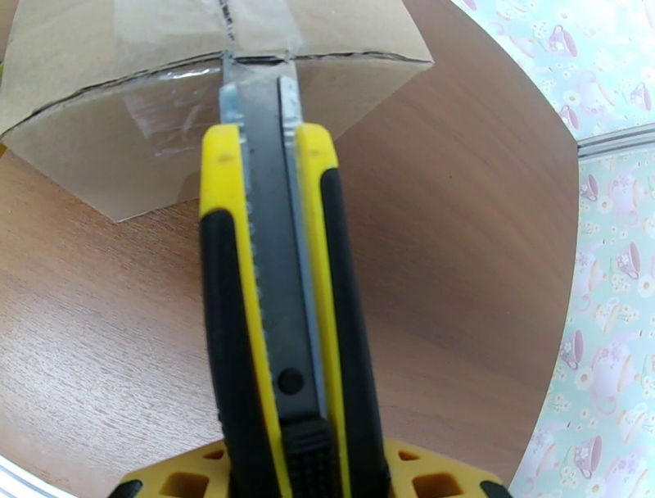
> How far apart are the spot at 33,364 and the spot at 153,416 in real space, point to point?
98mm
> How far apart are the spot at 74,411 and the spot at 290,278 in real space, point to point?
222mm
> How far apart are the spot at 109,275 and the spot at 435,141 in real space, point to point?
304mm
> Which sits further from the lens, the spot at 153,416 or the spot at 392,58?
the spot at 153,416
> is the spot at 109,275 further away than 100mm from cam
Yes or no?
yes
